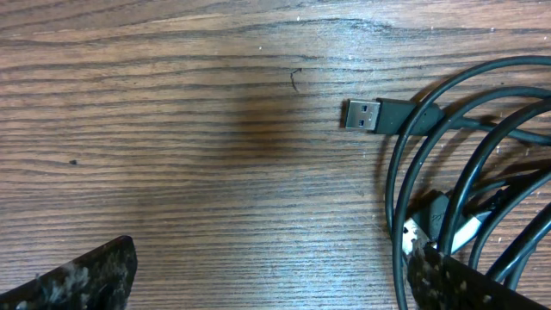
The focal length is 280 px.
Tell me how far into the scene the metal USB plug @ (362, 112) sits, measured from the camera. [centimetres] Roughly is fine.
Approx. 12 cm
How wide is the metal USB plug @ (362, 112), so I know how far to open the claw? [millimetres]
Approx. 13 mm
